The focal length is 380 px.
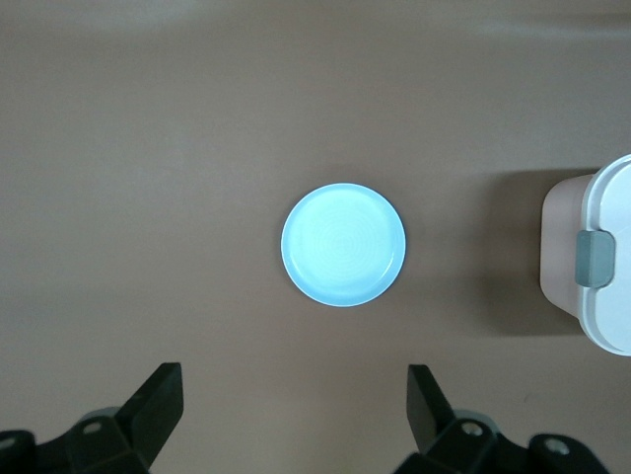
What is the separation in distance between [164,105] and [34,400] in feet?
1.734

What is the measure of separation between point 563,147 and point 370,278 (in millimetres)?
350

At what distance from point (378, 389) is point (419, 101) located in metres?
0.453

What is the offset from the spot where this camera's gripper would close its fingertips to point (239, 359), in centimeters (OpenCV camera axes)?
(-11.8, 12.9, 45.1)

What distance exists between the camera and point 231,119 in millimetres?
574

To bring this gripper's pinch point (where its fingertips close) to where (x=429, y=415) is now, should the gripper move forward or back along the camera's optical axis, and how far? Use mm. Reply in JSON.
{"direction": "back", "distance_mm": 45}

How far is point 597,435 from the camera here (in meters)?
0.616

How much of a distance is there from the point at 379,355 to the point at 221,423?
0.284m

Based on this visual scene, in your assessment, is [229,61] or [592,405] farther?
[592,405]

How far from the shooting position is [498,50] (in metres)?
0.555

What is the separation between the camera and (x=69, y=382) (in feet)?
2.048

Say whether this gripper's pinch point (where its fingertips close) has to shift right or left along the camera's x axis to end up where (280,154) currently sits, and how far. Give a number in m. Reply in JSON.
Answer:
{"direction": "left", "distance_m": 0.047}

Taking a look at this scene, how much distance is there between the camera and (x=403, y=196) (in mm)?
581

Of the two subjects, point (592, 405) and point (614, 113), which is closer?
point (614, 113)

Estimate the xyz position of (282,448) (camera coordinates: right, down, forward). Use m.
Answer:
(-0.060, 0.344, 0.630)

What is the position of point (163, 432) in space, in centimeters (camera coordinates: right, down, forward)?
(-5.4, 6.6, 13.1)

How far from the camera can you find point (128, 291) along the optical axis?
0.606 metres

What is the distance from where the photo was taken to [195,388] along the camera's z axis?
62.2 centimetres

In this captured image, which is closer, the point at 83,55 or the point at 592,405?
the point at 83,55

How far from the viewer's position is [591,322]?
1.458 ft

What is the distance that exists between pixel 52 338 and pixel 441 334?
627mm

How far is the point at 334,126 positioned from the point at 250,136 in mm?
127

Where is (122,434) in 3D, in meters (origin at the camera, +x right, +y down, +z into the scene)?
(-0.054, 0.053, 0.105)

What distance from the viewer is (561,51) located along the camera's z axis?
1.816 ft

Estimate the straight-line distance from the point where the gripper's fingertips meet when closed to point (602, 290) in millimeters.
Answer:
431
